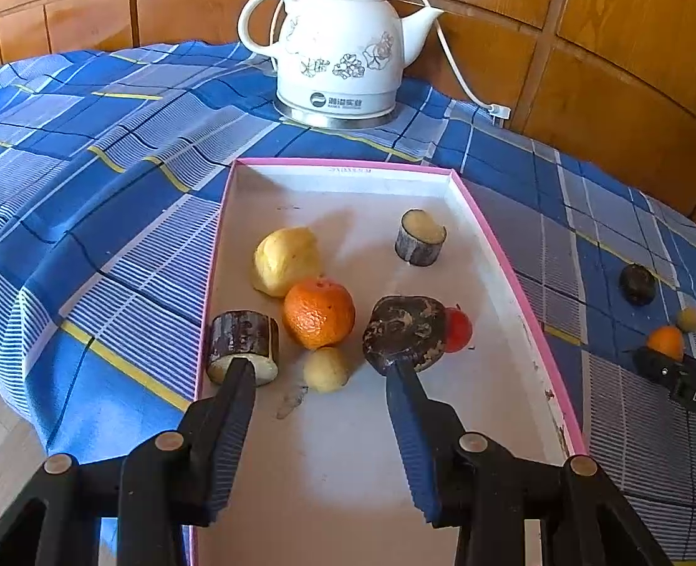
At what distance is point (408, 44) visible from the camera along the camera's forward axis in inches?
14.60

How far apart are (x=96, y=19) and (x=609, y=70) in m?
1.009

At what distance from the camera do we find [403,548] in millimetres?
145

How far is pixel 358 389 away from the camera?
20.0 cm

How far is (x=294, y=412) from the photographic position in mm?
186

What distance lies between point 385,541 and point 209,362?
119 millimetres

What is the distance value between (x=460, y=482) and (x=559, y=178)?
46.6cm

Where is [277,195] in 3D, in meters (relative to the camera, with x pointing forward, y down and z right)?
(0.298, -0.070, -0.056)

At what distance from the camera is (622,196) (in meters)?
0.436

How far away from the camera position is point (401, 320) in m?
0.197

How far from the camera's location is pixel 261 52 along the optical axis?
1.260 feet

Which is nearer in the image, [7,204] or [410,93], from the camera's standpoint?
[7,204]

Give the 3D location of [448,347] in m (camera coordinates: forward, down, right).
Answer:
(0.209, 0.036, 0.057)

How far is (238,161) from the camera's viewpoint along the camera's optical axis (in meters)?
0.280

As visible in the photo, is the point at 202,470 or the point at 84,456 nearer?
the point at 202,470

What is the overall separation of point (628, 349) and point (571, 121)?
38.8cm

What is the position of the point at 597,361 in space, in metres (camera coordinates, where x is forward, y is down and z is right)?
(0.241, 0.060, 0.189)

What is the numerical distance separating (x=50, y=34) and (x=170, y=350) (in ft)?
3.459

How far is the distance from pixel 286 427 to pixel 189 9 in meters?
0.723

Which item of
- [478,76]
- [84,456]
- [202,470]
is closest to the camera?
[202,470]

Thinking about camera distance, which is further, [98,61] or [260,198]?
[98,61]

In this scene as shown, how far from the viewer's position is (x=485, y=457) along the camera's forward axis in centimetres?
7.3

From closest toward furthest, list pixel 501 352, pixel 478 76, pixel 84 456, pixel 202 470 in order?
pixel 202 470, pixel 84 456, pixel 501 352, pixel 478 76
